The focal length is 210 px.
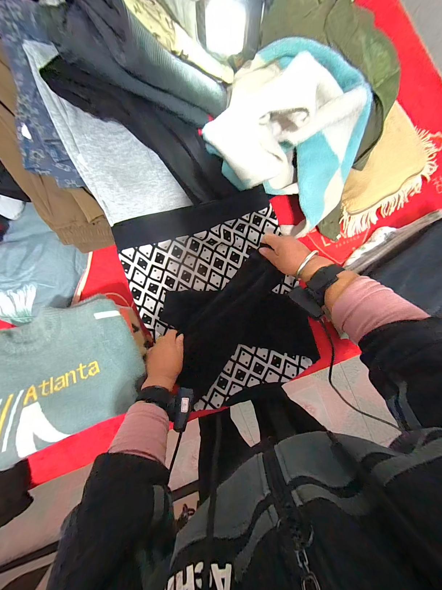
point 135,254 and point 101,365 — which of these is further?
point 135,254

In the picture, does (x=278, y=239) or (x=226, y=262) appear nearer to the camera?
(x=278, y=239)

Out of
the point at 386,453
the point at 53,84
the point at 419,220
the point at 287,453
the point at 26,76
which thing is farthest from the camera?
the point at 419,220

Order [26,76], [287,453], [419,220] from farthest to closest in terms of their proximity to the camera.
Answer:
[419,220]
[26,76]
[287,453]

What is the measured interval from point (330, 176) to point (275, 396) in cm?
76.1

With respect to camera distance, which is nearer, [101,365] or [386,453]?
[386,453]

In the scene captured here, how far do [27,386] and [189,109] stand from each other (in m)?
0.651

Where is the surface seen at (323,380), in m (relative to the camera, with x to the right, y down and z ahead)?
(0.574, 0.480, 1.175)

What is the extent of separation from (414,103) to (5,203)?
1.148 m

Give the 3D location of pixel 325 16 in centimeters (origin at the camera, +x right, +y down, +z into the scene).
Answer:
(19.6, -52.2, 39.4)

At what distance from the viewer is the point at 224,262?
0.550 metres

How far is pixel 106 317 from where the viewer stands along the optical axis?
0.438 metres

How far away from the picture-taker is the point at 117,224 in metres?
0.467

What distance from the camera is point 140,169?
1.479ft

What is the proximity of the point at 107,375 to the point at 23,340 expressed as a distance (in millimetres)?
231

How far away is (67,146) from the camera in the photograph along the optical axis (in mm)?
414

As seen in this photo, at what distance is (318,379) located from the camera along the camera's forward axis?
1191 millimetres

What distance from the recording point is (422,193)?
1.826ft

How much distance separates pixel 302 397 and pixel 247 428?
358 millimetres

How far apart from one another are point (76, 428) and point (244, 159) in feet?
2.048

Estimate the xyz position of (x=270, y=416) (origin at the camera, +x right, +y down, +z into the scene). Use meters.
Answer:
(0.191, 0.469, 0.814)

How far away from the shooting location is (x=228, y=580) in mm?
159

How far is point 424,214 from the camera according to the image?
1.839 ft
